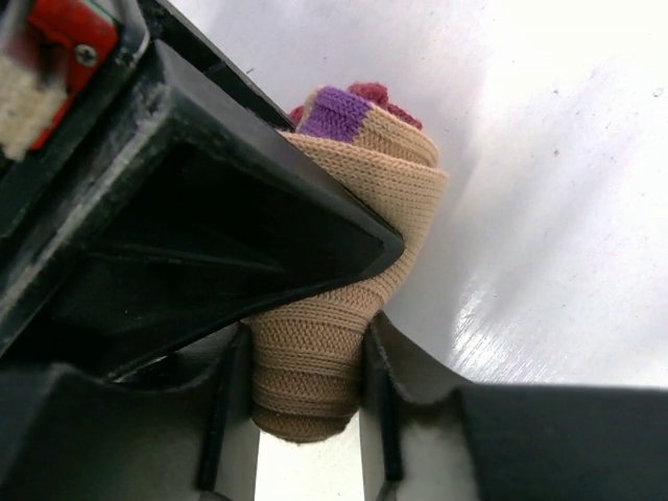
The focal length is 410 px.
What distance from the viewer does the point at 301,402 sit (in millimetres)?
102

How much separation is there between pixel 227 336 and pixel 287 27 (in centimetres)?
10.9

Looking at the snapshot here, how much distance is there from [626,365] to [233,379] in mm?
129

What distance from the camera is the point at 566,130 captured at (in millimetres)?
129

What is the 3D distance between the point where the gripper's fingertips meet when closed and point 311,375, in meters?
0.049

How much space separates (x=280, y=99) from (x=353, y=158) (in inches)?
2.68

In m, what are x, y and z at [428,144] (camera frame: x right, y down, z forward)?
(0.026, -0.029, 0.109)

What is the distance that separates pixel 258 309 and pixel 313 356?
1.9 cm

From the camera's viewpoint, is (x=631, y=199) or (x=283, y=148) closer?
(x=283, y=148)

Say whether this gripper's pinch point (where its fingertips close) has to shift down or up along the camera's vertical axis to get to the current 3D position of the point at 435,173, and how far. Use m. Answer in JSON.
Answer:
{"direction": "up", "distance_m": 0.039}

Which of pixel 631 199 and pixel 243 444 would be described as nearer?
pixel 243 444

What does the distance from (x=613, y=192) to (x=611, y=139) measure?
0.65 inches

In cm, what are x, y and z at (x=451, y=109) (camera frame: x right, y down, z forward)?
(4.0, -4.8, 13.5)

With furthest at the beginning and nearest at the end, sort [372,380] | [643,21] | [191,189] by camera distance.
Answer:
[643,21] → [372,380] → [191,189]

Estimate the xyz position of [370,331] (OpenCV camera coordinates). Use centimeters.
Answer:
(1.0, 2.1, 10.7)

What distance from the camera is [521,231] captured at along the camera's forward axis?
13.6 cm

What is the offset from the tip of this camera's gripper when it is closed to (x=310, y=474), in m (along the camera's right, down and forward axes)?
(-0.003, 0.073, 0.018)

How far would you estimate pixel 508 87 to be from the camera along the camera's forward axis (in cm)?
13.0

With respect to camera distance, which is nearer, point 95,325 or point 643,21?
point 95,325

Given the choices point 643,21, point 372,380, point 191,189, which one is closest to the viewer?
point 191,189

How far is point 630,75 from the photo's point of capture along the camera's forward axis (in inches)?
4.83

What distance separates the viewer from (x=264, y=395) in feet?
0.339

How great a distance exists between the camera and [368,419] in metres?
0.102

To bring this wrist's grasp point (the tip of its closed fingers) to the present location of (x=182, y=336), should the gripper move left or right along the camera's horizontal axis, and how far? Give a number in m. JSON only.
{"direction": "left", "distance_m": 0.026}

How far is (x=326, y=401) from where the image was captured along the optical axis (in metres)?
0.104

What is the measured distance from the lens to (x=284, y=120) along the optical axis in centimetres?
10.4

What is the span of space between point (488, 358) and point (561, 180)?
0.214 feet
